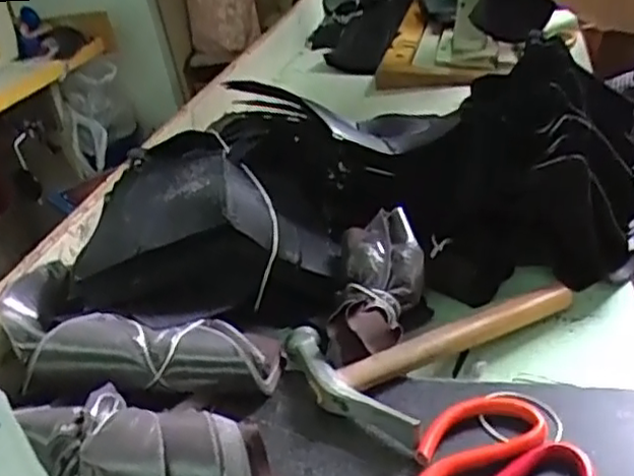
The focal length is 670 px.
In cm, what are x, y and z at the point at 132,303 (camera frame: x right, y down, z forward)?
(-15.0, 5.3, 54.4)

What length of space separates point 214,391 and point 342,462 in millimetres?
116

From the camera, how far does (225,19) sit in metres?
1.72

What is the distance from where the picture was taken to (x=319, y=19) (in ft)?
4.50

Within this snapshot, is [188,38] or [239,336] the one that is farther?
[188,38]

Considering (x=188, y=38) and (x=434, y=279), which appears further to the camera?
(x=188, y=38)

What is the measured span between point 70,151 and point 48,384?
144.9cm

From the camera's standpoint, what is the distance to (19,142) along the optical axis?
1753mm

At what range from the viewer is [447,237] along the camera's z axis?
1.999 feet

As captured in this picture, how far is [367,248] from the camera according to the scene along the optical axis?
0.54m

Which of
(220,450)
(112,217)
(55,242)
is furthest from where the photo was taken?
(55,242)

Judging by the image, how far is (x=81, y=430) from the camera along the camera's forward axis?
42.4cm

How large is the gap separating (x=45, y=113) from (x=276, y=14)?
0.66m

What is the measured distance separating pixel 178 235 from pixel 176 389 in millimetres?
122

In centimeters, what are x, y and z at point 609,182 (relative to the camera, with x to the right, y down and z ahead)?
(25.5, -4.8, 58.3)

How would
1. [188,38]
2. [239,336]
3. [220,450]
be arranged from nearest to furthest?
[220,450], [239,336], [188,38]

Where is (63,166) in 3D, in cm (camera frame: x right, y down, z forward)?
(-69.0, -19.5, 181.4)

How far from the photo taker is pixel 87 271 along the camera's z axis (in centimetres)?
53.7

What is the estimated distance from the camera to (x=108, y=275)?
0.54 metres

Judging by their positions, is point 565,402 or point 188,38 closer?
point 565,402

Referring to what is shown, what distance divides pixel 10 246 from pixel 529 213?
66.65 inches

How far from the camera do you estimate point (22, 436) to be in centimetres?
42.8

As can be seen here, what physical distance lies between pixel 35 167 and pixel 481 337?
158.1 centimetres
